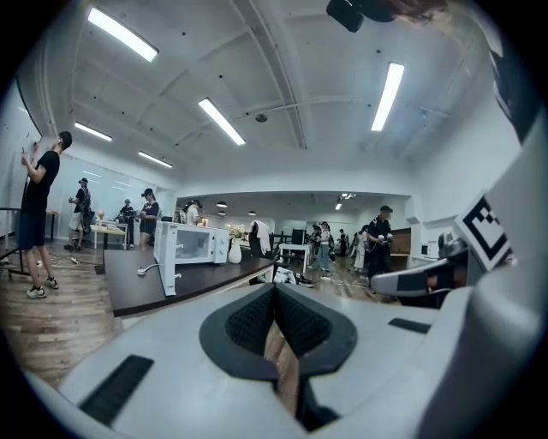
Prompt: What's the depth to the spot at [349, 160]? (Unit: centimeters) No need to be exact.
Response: 282 centimeters.

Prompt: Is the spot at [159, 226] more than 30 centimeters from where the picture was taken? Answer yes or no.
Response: Yes.

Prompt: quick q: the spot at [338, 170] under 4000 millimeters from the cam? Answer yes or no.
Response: Yes.

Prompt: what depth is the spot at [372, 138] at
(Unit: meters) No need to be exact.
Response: 2.38 meters.

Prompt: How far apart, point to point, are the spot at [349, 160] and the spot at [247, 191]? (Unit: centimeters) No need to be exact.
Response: 291 centimeters.

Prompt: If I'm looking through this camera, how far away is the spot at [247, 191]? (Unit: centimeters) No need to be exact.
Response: 370 centimeters.

